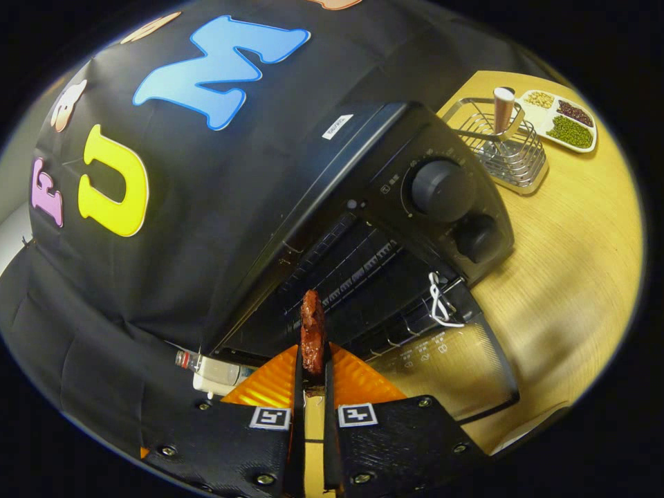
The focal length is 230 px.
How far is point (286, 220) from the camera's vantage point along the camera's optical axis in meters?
0.12

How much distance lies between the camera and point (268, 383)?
82mm

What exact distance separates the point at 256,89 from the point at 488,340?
1.783ft

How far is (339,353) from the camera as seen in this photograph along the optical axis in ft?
0.39

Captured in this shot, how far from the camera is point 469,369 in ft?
0.46

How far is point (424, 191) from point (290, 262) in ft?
0.28

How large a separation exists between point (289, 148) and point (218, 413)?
0.44 m

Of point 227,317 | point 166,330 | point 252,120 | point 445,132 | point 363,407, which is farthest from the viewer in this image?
point 166,330

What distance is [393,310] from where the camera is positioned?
225 mm

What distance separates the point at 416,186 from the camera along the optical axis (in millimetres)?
107

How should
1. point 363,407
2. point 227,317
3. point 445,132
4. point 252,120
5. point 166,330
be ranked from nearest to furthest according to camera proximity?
point 363,407 < point 445,132 < point 227,317 < point 252,120 < point 166,330

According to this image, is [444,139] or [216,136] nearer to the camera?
[444,139]

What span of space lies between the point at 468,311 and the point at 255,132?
0.46 m

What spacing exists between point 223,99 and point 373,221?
433 mm

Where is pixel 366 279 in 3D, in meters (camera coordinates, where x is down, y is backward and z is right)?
(0.045, -0.283, 0.046)

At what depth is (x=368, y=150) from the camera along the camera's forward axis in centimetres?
9.2

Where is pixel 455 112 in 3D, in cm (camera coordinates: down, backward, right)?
(-30.3, -30.6, 25.1)

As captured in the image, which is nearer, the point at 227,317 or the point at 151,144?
the point at 227,317

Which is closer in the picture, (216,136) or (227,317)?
(227,317)

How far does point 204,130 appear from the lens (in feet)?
1.11

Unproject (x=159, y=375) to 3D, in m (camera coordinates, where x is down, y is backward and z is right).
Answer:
(0.612, -0.570, -0.712)

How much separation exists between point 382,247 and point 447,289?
117mm

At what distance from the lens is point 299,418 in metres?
0.06
